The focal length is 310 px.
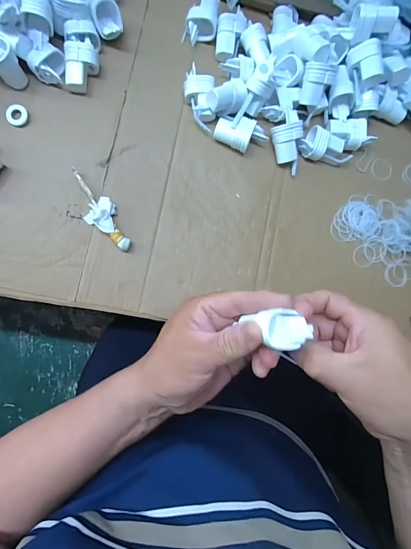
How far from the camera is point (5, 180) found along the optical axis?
0.34m

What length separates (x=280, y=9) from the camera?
1.267 feet

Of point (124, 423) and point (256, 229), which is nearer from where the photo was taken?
point (124, 423)

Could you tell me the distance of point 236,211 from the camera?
38.0 centimetres

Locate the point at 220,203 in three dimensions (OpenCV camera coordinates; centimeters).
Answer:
(1.8, -8.8, 37.9)

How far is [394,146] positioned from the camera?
16.42 inches

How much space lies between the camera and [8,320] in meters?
0.98

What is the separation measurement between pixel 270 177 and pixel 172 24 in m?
0.23

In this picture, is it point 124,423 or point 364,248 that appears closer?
point 124,423

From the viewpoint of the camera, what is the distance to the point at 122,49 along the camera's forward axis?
1.218ft

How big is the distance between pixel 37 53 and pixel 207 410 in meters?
0.44

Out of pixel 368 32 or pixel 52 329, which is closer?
pixel 368 32

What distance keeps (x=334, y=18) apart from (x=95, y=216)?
38.5 centimetres

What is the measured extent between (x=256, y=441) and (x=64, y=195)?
0.35 meters

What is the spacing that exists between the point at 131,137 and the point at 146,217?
0.10 m

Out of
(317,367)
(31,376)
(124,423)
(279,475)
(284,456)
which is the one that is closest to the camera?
(317,367)

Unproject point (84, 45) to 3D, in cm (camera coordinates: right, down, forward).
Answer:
(-13.4, -25.3, 33.7)

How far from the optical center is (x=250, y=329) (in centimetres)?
23.3

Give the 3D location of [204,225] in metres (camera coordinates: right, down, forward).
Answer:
(-0.001, -0.059, 0.373)

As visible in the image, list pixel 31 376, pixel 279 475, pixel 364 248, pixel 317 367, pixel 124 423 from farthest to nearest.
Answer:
pixel 31 376 → pixel 364 248 → pixel 279 475 → pixel 124 423 → pixel 317 367

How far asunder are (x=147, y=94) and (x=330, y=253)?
11.83 inches

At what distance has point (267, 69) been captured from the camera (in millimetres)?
341

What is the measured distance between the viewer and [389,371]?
22.1cm
